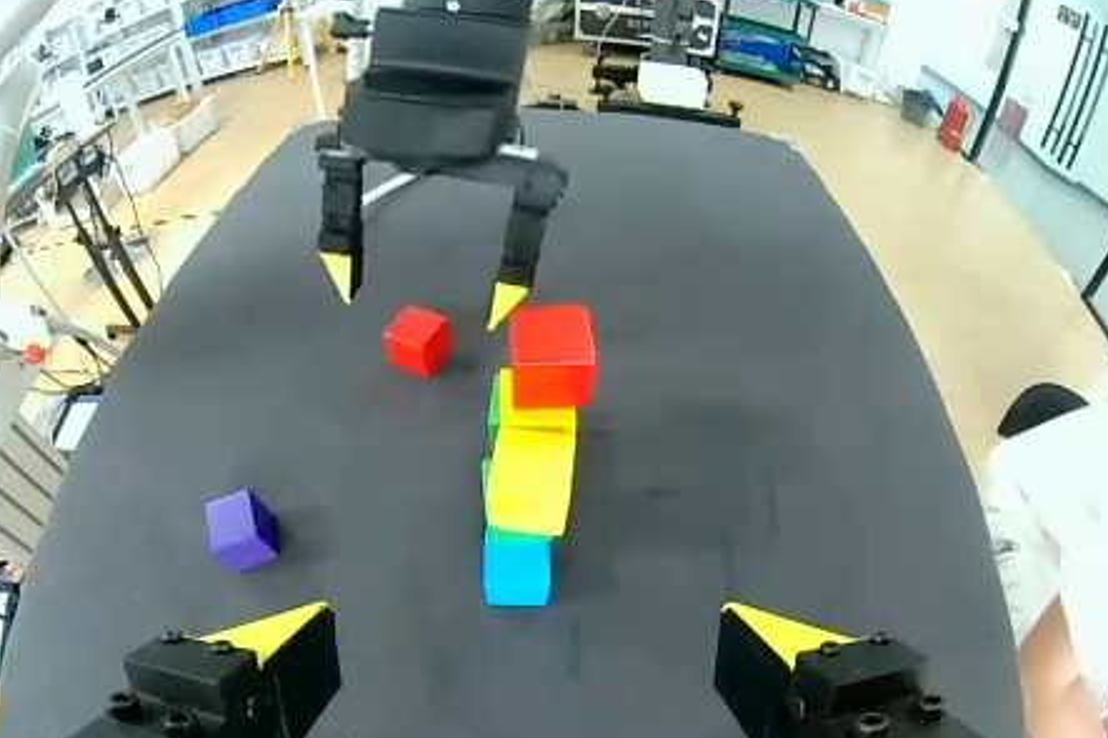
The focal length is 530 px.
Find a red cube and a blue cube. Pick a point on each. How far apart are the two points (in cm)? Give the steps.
Red cube: at (556, 351), depth ≈ 19.1 cm
Blue cube: at (516, 564), depth ≈ 23.4 cm
Difference across the image ≈ 9.1 cm
Depth difference = 23.4 - 19.1 = 4.3 cm
Distance = √(difference across the image² + depth difference²) = √(9.1² + 4.3²) = 10.1 cm
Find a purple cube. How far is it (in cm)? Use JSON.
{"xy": [243, 539], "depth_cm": 23.2}
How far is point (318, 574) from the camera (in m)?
0.256
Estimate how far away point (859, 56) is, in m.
3.136
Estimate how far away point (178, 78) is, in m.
2.496
